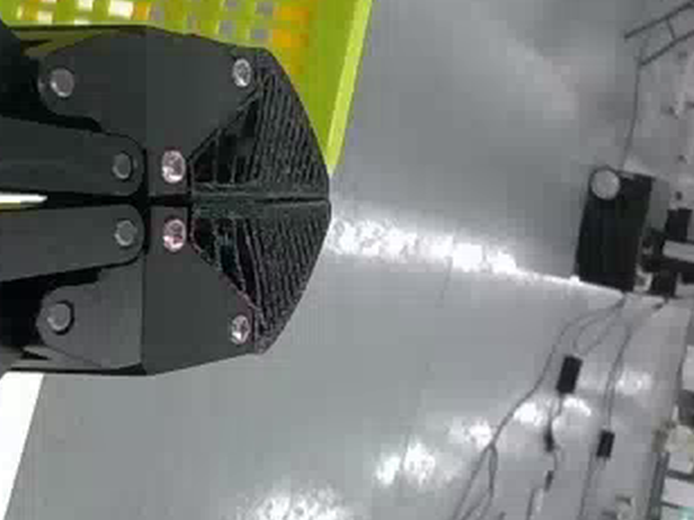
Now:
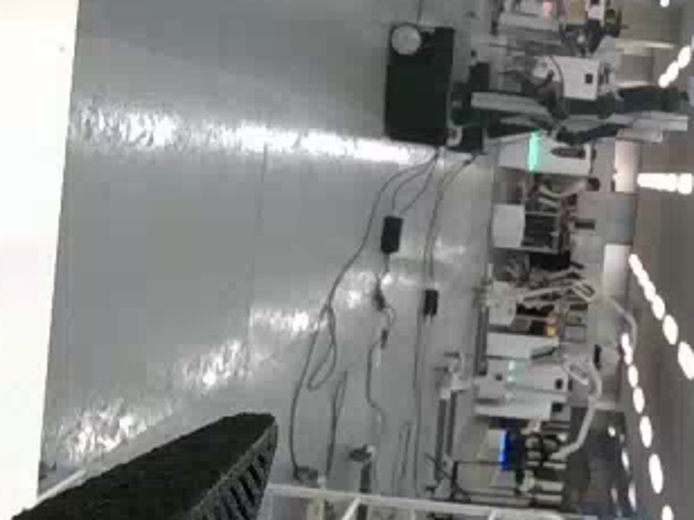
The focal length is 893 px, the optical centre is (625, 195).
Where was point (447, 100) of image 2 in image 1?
[638, 247]
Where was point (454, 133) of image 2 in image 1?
[642, 281]
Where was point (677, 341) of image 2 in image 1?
out of view
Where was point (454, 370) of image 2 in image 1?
[622, 517]
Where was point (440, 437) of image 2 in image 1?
out of view
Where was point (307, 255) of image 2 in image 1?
[476, 392]
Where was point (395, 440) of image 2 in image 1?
out of view
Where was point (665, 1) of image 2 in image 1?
out of view
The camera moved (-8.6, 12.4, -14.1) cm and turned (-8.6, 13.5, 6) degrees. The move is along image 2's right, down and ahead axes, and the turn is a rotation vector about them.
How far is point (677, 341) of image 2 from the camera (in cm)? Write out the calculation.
In image 1: out of view, so can't triangulate
Estimated depth ≈ 951.1 cm
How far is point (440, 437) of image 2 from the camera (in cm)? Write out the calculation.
In image 1: out of view, so can't triangulate
Estimated depth ≈ 739.1 cm
